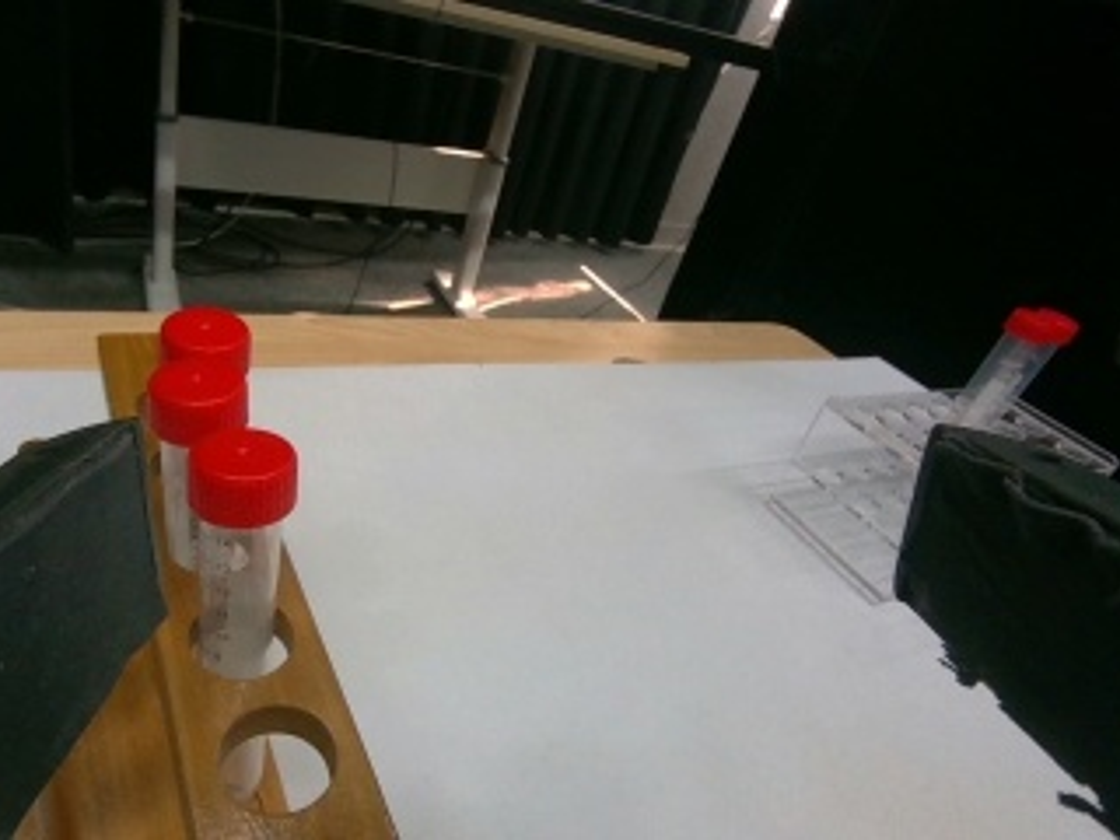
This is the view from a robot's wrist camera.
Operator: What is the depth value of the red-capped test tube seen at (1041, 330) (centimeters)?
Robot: 39 cm
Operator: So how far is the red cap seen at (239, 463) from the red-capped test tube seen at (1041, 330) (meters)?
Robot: 0.43 m
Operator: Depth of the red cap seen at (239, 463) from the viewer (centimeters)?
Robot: 14 cm
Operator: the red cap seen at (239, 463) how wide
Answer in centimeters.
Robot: 2 cm
